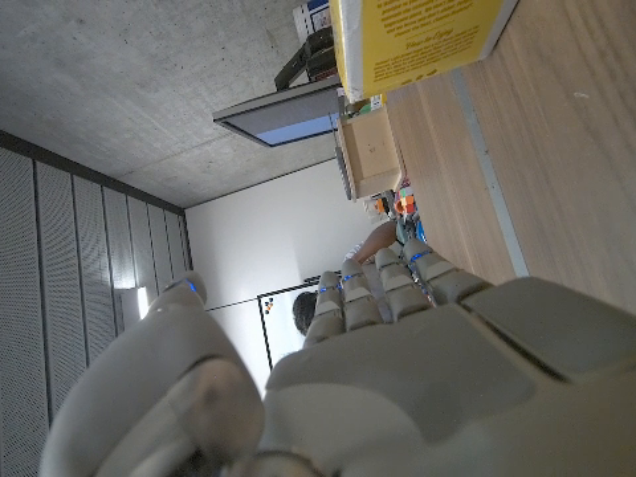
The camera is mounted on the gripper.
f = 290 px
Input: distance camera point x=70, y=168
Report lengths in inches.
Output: 59.2
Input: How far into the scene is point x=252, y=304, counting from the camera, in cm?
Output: 226.3
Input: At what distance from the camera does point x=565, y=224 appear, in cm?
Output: 18.5
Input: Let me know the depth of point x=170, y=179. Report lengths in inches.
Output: 78.7
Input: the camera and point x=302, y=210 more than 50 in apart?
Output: yes
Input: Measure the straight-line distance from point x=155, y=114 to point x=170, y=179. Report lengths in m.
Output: 0.667
